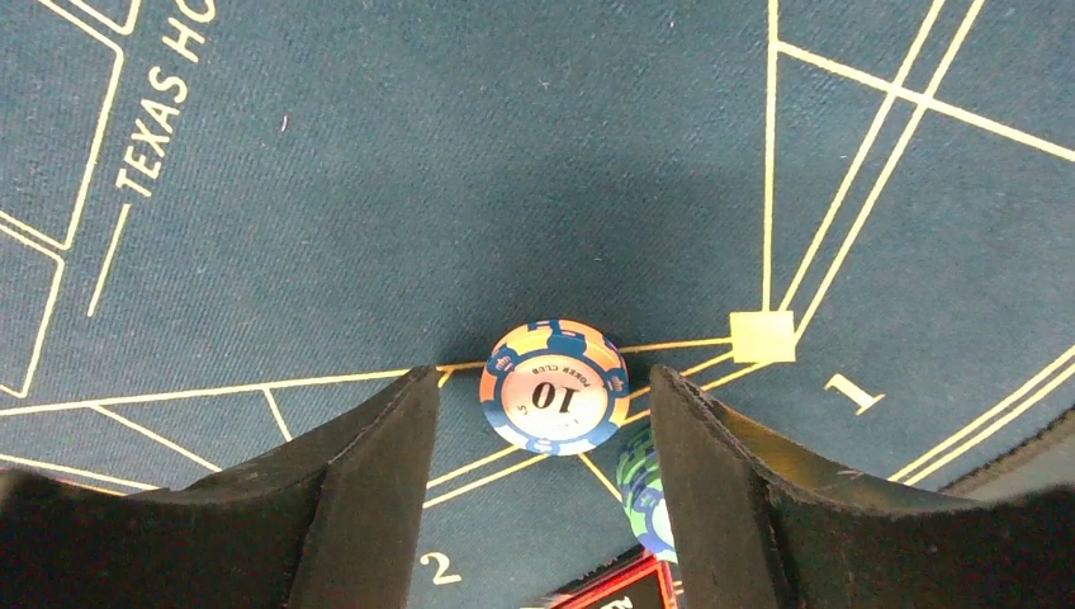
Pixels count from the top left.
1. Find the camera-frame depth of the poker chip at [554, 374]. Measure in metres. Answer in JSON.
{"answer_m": 0.142}
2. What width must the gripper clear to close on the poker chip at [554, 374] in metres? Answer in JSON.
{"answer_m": 0.039}
